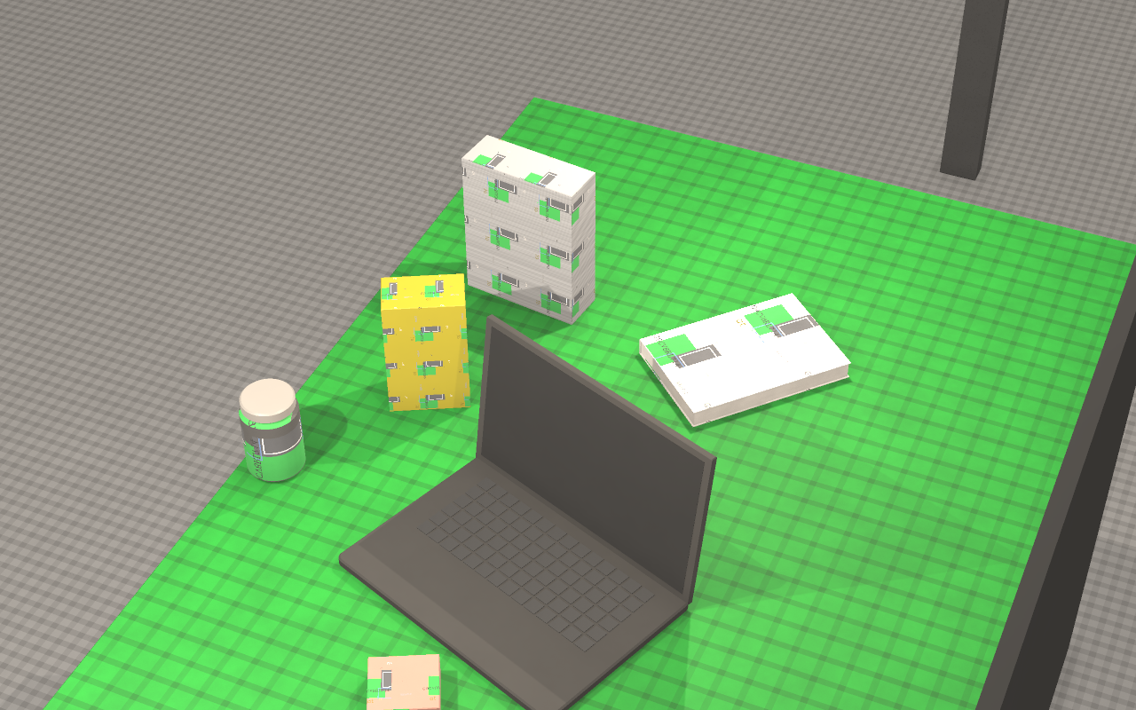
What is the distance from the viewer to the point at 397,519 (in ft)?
7.259

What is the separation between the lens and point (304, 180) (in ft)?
13.481

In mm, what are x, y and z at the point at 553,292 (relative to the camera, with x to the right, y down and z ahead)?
(-19, -80, 2467)

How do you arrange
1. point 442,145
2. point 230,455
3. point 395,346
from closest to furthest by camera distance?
point 395,346, point 230,455, point 442,145

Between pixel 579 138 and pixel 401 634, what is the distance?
37.26 inches

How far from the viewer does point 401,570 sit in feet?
7.069

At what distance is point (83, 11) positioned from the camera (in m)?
4.622

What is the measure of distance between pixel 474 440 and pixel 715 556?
0.337m

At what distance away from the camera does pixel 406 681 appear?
2017 mm

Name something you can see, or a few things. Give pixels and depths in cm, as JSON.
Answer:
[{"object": "jar", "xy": [272, 430], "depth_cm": 221.4}, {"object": "book", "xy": [743, 358], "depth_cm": 239.9}]

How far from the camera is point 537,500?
2.235 meters

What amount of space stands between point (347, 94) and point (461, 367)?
2.144m

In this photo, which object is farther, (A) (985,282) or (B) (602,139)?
(B) (602,139)

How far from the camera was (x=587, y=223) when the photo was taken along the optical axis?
2419 mm

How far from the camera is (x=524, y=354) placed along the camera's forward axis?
84.62 inches

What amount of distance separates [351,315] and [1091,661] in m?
1.532

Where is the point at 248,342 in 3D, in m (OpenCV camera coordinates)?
(-0.613, -0.025, 3.719)

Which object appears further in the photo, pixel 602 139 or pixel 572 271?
pixel 602 139
